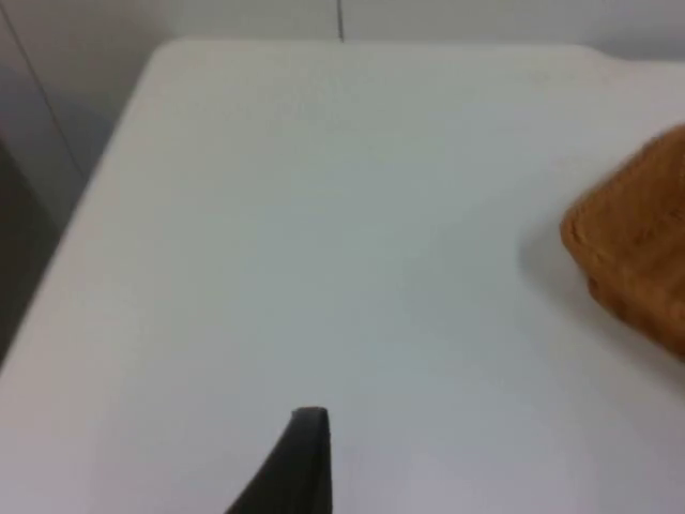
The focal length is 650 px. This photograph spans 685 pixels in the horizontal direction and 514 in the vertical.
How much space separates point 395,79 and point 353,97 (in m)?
0.055

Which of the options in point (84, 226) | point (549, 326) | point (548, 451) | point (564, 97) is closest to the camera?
point (548, 451)

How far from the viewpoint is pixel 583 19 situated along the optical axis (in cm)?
73.6

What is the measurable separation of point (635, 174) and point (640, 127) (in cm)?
14.9

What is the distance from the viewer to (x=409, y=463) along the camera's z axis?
427 millimetres

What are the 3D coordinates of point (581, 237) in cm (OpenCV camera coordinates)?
(16.8, -2.3, 47.3)

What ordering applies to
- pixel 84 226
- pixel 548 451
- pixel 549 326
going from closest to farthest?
1. pixel 548 451
2. pixel 549 326
3. pixel 84 226

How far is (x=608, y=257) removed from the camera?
46.1 centimetres

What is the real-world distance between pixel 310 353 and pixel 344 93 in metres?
0.327

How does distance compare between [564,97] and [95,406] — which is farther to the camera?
[564,97]

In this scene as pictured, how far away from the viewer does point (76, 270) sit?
540 millimetres

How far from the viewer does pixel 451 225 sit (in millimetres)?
564

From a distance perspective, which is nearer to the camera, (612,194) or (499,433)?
(499,433)

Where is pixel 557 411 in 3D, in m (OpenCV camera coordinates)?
(0.143, 0.097, 0.449)

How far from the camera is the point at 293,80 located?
0.714m

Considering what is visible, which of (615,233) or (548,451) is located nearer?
(548,451)

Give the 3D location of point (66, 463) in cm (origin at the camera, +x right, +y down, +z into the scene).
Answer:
(-18.2, 12.6, 43.0)

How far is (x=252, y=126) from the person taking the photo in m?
0.661

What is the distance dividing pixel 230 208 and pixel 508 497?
0.332 metres

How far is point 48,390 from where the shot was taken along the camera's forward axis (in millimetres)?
466

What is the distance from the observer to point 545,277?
0.524 meters

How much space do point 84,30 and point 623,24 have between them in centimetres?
61.9

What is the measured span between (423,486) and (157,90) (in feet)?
1.655
